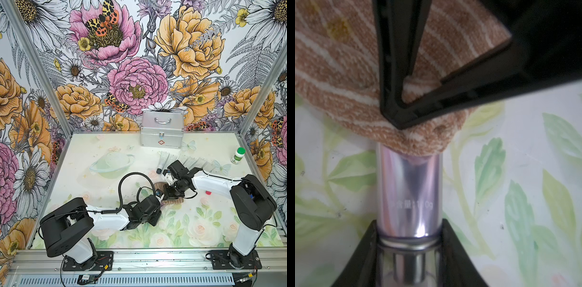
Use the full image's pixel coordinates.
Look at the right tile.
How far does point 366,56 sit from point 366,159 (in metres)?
0.057

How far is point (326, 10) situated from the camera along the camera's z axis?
8.1cm

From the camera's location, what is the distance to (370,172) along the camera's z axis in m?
0.098

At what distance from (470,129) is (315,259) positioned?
125 mm

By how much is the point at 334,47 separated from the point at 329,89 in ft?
0.068

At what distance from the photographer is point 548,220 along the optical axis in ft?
0.425

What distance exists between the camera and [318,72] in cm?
6.8

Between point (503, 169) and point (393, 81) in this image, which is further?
point (503, 169)

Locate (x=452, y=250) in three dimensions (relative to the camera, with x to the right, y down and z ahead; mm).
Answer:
(5, 41, 69)

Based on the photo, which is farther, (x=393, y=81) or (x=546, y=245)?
(x=546, y=245)

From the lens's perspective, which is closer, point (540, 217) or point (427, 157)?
point (427, 157)

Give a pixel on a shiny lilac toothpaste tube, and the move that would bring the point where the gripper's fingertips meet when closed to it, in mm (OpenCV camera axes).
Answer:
[410, 193], offset (1, -25, -16)

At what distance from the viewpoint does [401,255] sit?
0.074m

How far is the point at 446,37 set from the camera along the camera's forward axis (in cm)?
9.0

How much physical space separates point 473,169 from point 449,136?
0.044m

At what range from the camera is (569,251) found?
0.130 m

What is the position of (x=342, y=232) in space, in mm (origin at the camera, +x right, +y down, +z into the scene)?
(-57, 50, 89)

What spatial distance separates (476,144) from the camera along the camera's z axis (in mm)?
124
